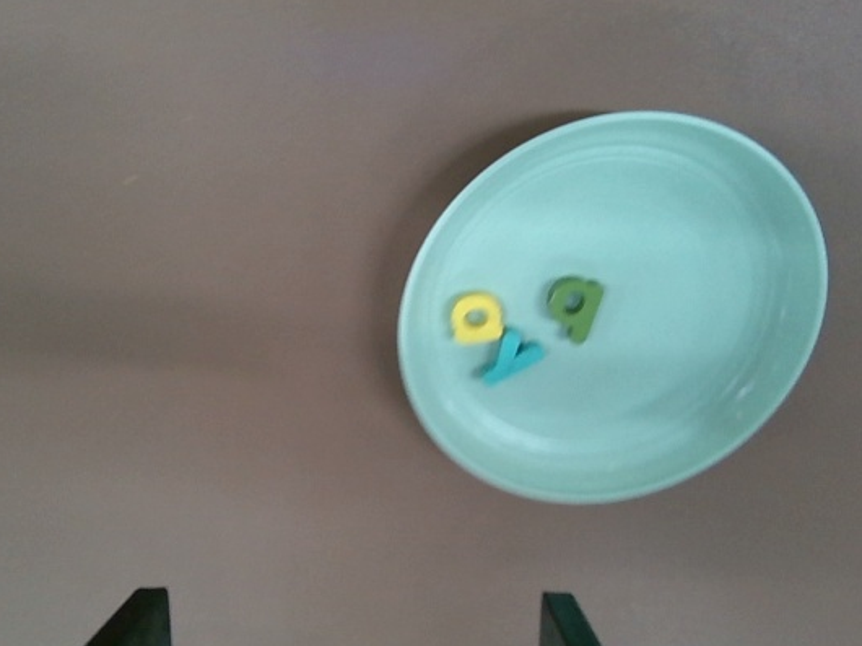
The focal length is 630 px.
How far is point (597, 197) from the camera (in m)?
0.286
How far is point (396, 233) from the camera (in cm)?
30.1
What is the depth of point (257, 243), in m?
0.303
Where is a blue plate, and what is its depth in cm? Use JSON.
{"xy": [670, 210], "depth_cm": 28.9}
